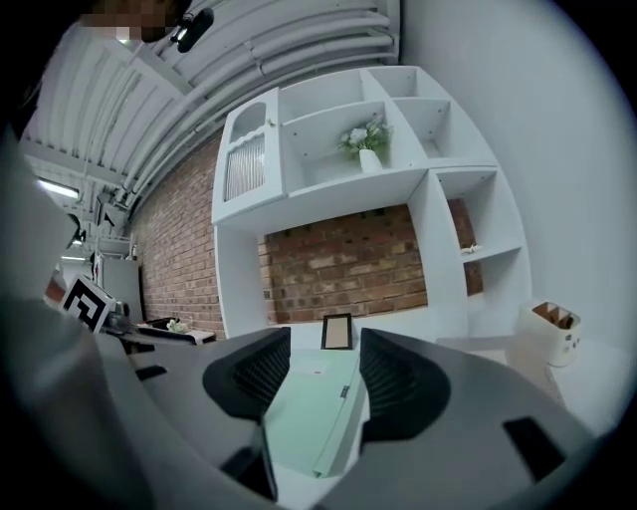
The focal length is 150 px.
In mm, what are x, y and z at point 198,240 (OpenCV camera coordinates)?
(-900, -118, 911)

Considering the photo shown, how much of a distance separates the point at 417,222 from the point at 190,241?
1435 millimetres

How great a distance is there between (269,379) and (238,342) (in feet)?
0.095

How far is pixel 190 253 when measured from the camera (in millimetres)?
929

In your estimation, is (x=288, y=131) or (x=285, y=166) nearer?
(x=285, y=166)

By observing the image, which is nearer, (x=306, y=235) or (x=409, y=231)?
(x=409, y=231)

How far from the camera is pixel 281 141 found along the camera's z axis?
425mm

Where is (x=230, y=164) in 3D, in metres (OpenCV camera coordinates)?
(-0.354, -0.355, 0.474)

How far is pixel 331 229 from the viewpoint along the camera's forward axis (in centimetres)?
68.0

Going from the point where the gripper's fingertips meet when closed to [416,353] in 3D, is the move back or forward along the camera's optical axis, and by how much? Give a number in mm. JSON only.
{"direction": "back", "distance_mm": 53}

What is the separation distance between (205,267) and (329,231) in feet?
2.857

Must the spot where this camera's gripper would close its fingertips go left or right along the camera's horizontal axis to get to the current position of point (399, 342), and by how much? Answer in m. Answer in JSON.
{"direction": "right", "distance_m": 0.048}

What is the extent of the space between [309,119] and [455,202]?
73.1 cm

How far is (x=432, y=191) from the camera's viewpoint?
1.125 ft

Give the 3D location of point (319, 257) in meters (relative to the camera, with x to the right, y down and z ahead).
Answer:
(-0.009, 0.004, 0.685)

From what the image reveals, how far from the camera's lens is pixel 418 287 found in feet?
1.872

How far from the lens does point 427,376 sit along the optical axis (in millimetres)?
41

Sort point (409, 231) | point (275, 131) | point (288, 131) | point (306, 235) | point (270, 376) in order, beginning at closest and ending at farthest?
point (270, 376) < point (275, 131) < point (288, 131) < point (409, 231) < point (306, 235)

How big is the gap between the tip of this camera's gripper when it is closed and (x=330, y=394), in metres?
0.247

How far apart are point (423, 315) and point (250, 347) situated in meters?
0.618

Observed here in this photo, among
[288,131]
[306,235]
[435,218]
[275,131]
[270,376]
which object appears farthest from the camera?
[306,235]

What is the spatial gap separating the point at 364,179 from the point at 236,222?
44.8cm

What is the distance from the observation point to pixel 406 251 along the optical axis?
595 millimetres

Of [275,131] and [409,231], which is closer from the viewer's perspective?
[275,131]

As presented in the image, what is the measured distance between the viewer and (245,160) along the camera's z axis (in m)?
0.457

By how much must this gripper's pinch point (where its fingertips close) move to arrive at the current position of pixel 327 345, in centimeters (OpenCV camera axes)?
(2.8, 25.8, 37.7)

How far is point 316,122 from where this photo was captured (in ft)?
1.456
